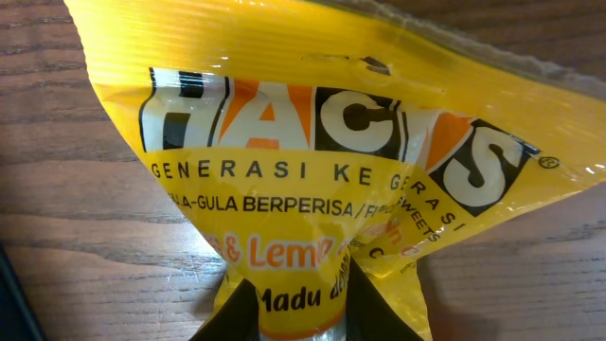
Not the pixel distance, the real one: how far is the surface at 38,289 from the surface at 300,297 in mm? 133 mm
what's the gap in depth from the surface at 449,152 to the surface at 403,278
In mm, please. 25 mm
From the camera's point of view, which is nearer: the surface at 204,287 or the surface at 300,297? the surface at 300,297
